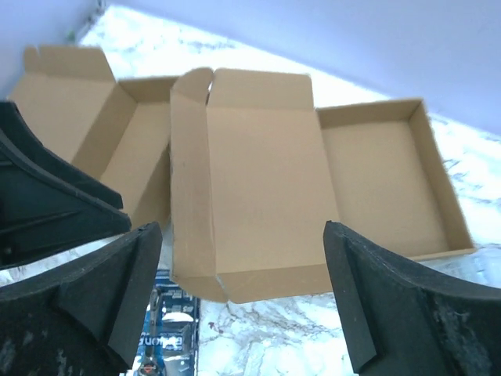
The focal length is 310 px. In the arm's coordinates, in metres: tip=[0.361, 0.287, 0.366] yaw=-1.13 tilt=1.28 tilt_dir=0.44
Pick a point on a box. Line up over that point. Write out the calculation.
Box: pixel (261, 175)
Spot straight below the gripper: (251, 285)
Offset right in the image ~ 0.017 m
Offset up in the image ~ 0.155 m
Image right, in the arm's axes = (cos(yaw), sin(yaw)) = (cos(-1.13), sin(-1.13)) = (0.427, -0.904)
Image up, in the arm's axes = (-sin(yaw), cos(yaw)) = (0.904, 0.427)
Move = offset right * image right + offset up * image up = 0.017 * (0.427, -0.904) + 0.155 * (0.904, 0.427) = (0.147, 0.051) m
Target = tip + move = (0.361, 0.287) + (0.147, 0.051) = (0.508, 0.338) m
Length of the move = sqrt(0.147**2 + 0.051**2) = 0.156 m
Lined up before the move (within 0.02 m)? 0.156 >= 0.02, so no
